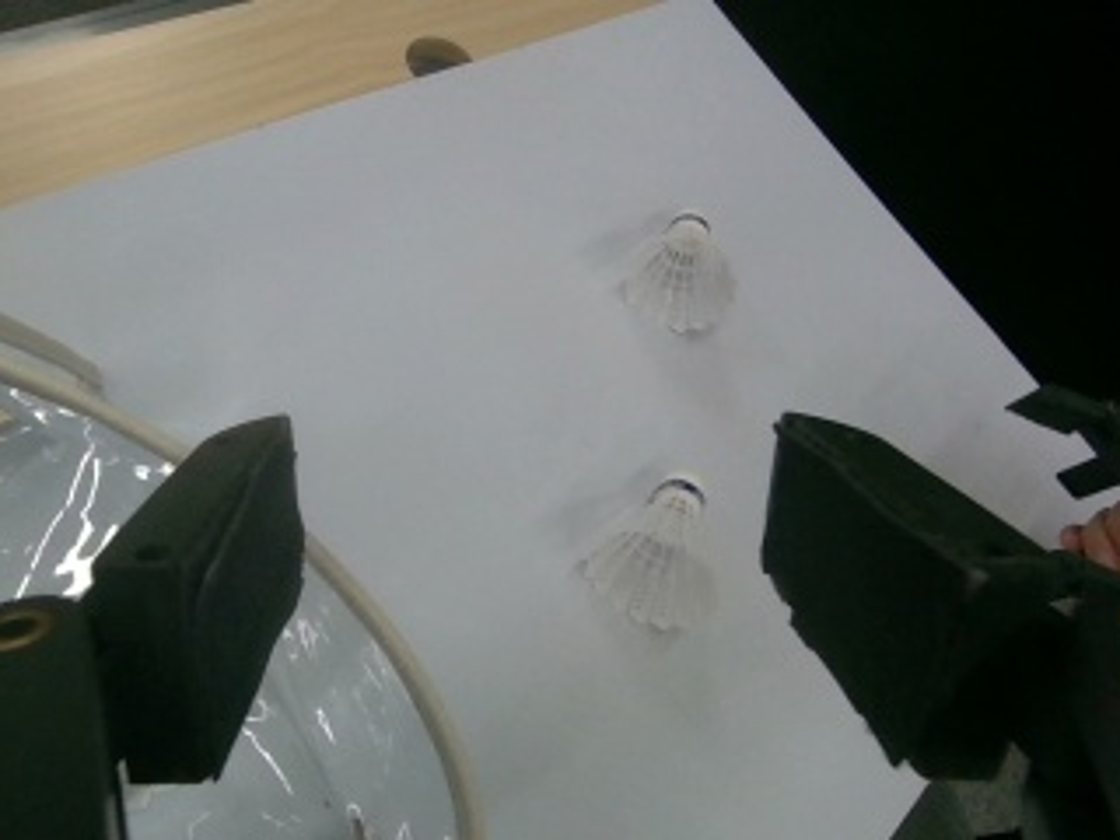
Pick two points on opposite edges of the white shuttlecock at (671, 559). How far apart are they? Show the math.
True size: about 6.1 cm
Edges: (626, 514), (708, 596)
Apparent size = sqrt((708 - 626)^2 + (596 - 514)^2) = 116 px
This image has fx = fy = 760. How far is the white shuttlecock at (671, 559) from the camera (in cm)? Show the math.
Distance = focal length * true size / apparent size = 760 * 6.1 / 116 = 40.0 cm
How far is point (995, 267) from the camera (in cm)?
62.3
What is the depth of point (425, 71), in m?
0.503
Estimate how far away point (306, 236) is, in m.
0.400
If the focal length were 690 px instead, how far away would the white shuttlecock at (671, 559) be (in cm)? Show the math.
Distance = focal length * true size / apparent size = 690 * 6.1 / 116 = 36.3 cm
